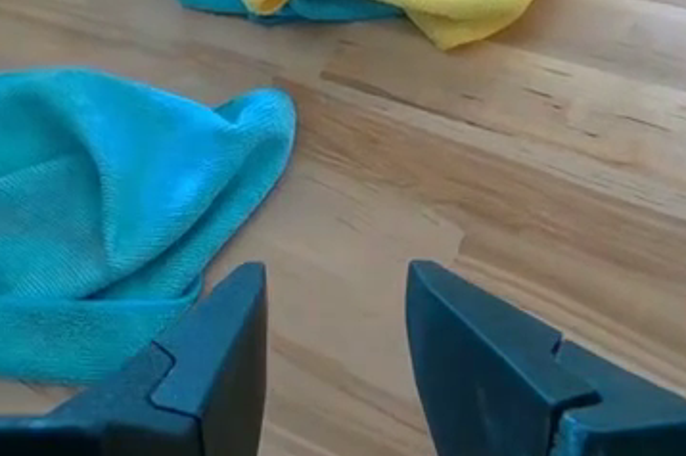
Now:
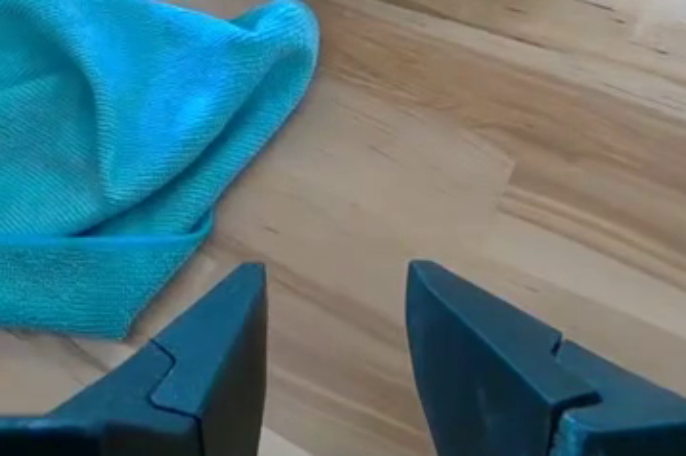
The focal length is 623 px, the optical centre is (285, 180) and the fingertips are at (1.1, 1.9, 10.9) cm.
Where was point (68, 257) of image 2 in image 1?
[75, 318]
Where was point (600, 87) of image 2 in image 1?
[540, 166]
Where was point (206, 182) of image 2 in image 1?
[195, 252]
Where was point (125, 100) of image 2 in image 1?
[126, 180]
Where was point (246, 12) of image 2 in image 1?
[232, 99]
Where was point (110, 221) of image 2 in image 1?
[112, 286]
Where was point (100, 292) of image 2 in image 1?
[103, 349]
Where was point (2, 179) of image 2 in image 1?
[21, 248]
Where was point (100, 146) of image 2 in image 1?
[104, 220]
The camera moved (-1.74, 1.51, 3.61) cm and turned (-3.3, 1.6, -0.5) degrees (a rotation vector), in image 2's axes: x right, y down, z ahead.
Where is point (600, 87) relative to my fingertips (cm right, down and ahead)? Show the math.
In image 1: (540, 166)
Lens distortion: small
Corrected for the turn = (540, 166) rotated by (3.3, -1.6, 0.5) degrees = (521, 132)
Disparity in x = 521 - 600 = -79 px
Pixels from centre = 521 - 285 = 236 px
Depth = (focal length * move right - pixels from centre * move ahead) / disparity = (623 * (-1.74) - 236 * 3.61) / (-79) = (-1084.02 - 851.96) / (-79) = -1935.98 / (-79) = 24.5 cm
Right of the camera = (x - centre x) * depth / focal length = (600 - 285) * 24.5 / 623 = 12.4 cm
Down from the camera = (y - centre y) * depth / focal length = (87 - 180) * 24.5 / 623 = -3.7 cm
Offset = (right, down, depth) - fingertips = (12.4, -3.7, 24.5) - (1.1, 1.9, 10.9) = (11.3, -5.6, 13.6) cm
Would the fingertips close on that exact spot? no
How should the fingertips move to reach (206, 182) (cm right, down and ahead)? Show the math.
In image 1: (195, 252)
Lens distortion: small
Corrected for the turn = (195, 252) rotated by (3.3, -1.6, 0.5) degrees = (177, 215)
Disparity in y = 215 - 182 = 33 px
Pixels from centre = 215 - 180 = 35 px
Depth = (focal length * move down - pixels from centre * move ahead) / disparity = (623 * 1.51 - 35 * 3.61) / 33 = (940.73 - 126.35) / 33 = 814.38 / 33 = 24.7 cm
Right of the camera = (x - centre x) * depth / focal length = (206 - 285) * 24.7 / 623 = -3.1 cm
Down from the camera = (y - centre y) * depth / focal length = (182 - 180) * 24.7 / 623 = 0.1 cm
Offset = (right, down, depth) - fingertips = (-3.1, 0.1, 24.7) - (1.1, 1.9, 10.9) = (-4.2, -1.8, 13.8) cm
Would the fingertips close on that exact spot? no
